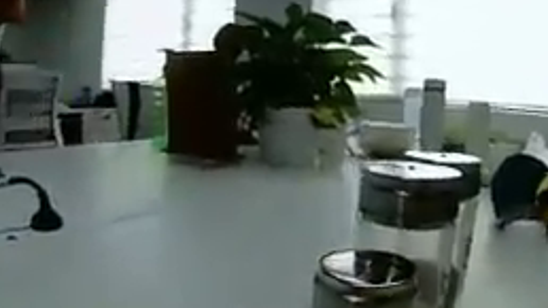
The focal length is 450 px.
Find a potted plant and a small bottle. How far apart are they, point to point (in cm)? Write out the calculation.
Potted plant: pixel (298, 66), depth ≈ 99.2 cm
Small bottle: pixel (434, 88), depth ≈ 113.5 cm
Gap in the image plane ≈ 39.2 cm
Depth gap = 113.5 − 99.2 = 14.3 cm
Total distance = √(gap in the image plane² + depth gap²) = √(39.2² + 14.3²) = 41.7 cm
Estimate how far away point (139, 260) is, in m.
0.399
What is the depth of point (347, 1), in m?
2.700
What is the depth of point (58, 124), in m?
2.931
